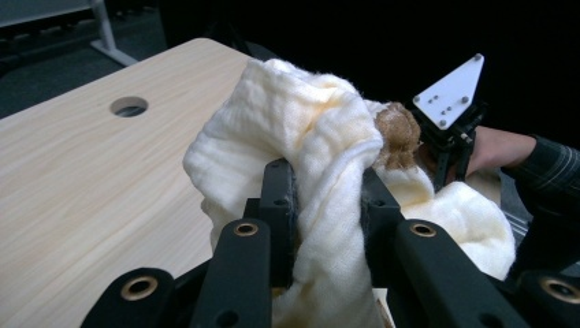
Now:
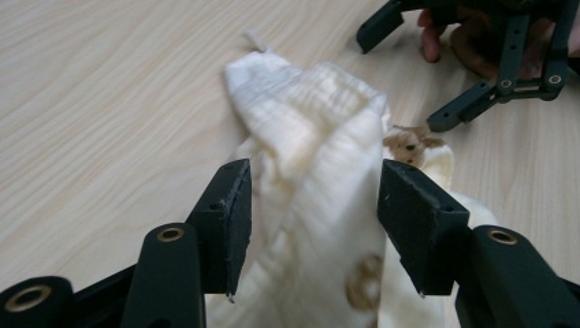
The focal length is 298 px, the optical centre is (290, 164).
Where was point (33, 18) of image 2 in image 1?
[186, 131]
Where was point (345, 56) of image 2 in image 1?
hidden
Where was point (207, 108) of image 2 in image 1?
hidden
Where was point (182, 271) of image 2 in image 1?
on the gripper
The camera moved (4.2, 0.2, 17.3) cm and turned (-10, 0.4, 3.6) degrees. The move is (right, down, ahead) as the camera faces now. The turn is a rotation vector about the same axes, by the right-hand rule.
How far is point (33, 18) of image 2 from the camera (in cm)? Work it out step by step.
Same point in image 1: (186, 131)
Lens distortion: small
Without the rotation = (186, 131) rotated by (10, -0.4, -3.6) degrees = (176, 84)
Shift in x = 176 - 33 = 143 px
Pixels from centre = 176 - 290 = -114 px
Depth = (focal length * move right - pixels from centre * move ahead) / shift = (298 * 4.2 - (-114) * 17.3) / 143 = (1251.6 - (-1972.2)) / 143 = 3223.8 / 143 = 22.5 cm
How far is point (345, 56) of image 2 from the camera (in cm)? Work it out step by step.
Same point in image 1: hidden, so can't triangulate
Depth by eye ~ 24.6 cm
